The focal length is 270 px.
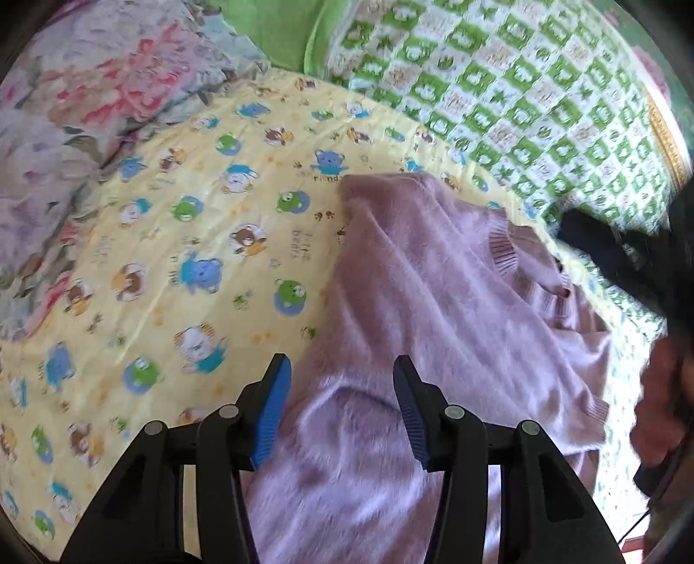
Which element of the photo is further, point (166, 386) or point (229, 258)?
point (229, 258)

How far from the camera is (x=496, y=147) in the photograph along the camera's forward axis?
1.010 ft

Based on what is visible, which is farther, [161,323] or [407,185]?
[407,185]

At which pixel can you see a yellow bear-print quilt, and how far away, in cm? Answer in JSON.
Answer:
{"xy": [173, 242], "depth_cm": 18.9}

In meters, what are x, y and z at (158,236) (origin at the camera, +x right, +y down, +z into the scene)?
(-0.155, -0.046, 0.186)

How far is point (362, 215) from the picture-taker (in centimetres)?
22.3

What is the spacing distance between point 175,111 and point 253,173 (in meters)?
0.153

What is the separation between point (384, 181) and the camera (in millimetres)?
232

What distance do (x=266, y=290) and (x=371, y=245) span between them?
88mm

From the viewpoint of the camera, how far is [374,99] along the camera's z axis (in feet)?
1.034

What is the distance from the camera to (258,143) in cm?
23.8

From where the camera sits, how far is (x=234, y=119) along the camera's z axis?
23.9 cm

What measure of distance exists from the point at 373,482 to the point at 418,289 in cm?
14.4

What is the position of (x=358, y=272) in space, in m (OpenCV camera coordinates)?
(0.013, -0.014, 0.204)

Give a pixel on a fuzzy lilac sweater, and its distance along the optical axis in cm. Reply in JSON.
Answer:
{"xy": [434, 312], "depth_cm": 19.6}

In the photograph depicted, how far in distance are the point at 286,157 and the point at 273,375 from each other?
0.221 metres

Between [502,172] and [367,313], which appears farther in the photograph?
[502,172]

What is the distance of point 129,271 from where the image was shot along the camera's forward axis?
0.165 metres

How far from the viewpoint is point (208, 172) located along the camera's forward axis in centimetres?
21.6
